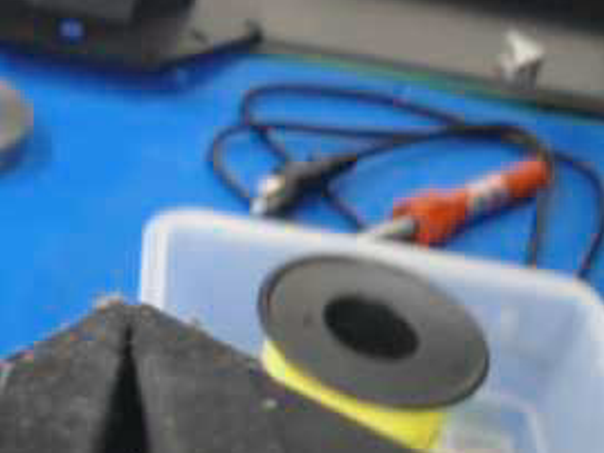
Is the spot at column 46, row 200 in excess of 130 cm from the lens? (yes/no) no
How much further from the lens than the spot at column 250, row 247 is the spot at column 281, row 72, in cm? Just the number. 25.4
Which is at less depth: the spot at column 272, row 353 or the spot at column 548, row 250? spot at column 272, row 353
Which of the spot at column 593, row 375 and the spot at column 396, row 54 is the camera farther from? spot at column 396, row 54
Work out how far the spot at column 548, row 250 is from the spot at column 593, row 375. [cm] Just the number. 17.9
